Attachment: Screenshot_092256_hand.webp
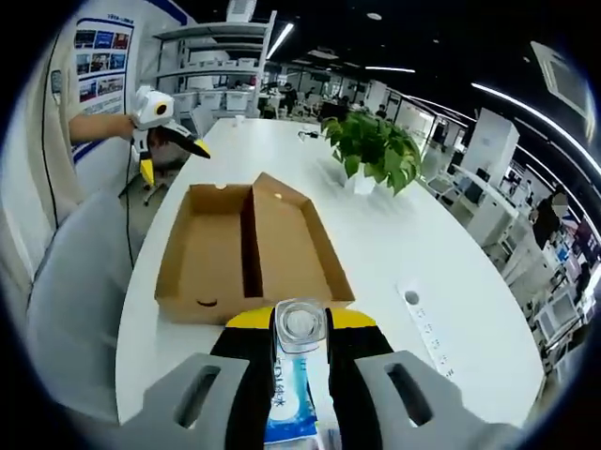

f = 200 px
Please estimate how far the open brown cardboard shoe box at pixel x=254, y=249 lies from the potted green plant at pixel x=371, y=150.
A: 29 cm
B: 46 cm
B: 46 cm
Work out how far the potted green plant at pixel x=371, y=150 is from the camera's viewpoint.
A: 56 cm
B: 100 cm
A: 56 cm
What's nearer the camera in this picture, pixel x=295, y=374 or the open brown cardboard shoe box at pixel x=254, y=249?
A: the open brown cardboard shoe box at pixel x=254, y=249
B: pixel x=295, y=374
B: pixel x=295, y=374
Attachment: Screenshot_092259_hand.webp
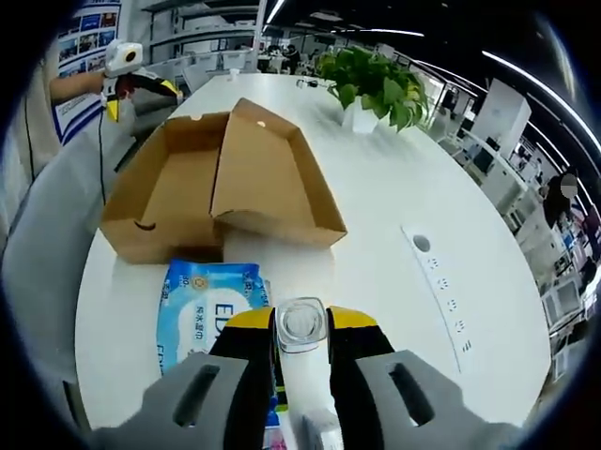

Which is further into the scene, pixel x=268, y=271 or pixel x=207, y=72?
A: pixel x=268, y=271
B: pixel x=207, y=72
B: pixel x=207, y=72
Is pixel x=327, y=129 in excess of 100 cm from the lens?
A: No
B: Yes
A: No
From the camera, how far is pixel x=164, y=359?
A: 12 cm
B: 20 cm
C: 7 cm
A: 12 cm
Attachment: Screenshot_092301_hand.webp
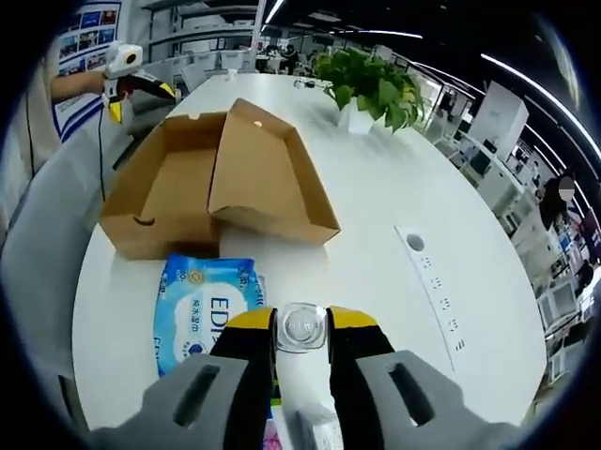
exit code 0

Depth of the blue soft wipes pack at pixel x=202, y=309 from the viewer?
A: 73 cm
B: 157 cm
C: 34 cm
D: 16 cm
D: 16 cm
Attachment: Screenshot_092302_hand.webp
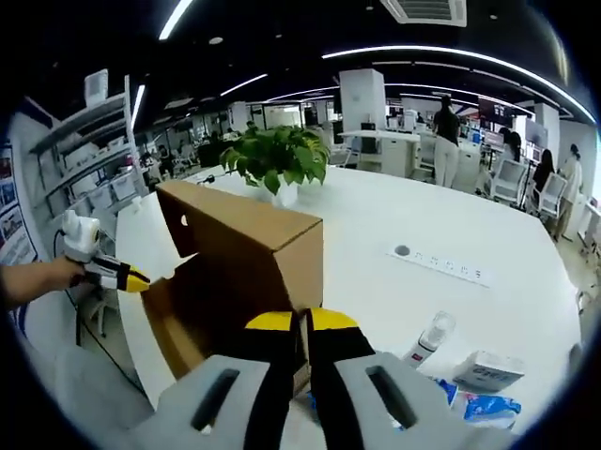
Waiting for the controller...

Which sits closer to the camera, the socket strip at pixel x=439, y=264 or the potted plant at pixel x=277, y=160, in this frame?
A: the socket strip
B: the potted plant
A: the socket strip
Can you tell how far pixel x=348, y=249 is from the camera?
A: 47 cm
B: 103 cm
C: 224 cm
A: 47 cm
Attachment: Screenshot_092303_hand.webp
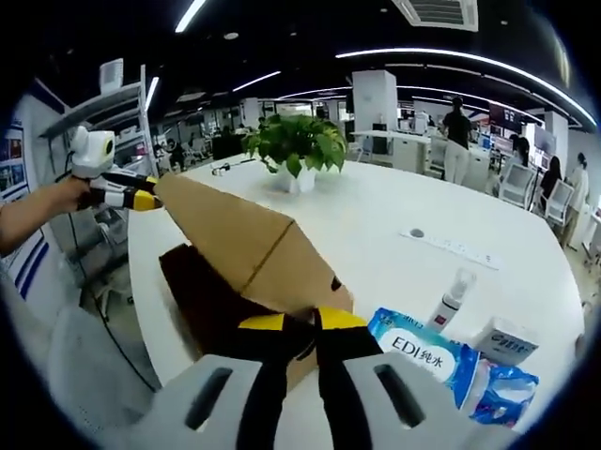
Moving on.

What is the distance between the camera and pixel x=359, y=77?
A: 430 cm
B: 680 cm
A: 430 cm
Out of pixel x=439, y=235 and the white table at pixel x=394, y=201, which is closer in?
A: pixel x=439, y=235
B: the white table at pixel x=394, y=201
A: pixel x=439, y=235
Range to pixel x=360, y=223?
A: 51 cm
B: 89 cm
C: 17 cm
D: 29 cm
A: 51 cm
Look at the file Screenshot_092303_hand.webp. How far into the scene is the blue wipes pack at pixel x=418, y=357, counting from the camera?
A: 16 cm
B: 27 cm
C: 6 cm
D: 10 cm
A: 16 cm
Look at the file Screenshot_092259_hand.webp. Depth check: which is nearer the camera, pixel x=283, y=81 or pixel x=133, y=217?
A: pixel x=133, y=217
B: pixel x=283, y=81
A: pixel x=133, y=217
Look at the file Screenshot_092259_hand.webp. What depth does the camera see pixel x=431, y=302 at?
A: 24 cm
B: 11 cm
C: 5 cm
A: 24 cm
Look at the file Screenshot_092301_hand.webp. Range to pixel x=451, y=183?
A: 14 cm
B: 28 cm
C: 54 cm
C: 54 cm
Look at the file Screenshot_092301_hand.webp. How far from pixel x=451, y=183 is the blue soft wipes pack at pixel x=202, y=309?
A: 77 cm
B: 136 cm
A: 77 cm
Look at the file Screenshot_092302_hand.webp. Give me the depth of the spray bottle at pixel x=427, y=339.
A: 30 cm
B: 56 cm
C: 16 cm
C: 16 cm
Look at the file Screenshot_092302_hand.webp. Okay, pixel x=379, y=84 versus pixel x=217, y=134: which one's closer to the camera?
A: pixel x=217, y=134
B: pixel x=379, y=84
B: pixel x=379, y=84
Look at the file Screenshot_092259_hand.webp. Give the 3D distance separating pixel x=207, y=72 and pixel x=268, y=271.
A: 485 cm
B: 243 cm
B: 243 cm
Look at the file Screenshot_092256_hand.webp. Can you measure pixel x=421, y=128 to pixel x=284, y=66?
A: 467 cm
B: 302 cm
A: 467 cm
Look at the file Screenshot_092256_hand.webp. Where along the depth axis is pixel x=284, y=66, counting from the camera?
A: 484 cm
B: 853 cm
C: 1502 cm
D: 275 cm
A: 484 cm
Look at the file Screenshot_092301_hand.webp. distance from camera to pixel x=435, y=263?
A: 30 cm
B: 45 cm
A: 30 cm
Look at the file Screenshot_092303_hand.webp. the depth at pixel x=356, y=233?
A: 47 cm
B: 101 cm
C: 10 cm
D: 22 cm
A: 47 cm
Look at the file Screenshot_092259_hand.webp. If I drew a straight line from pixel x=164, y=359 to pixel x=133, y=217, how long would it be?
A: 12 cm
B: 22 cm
B: 22 cm
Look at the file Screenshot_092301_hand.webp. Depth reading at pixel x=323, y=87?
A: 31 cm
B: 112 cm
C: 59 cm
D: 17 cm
B: 112 cm
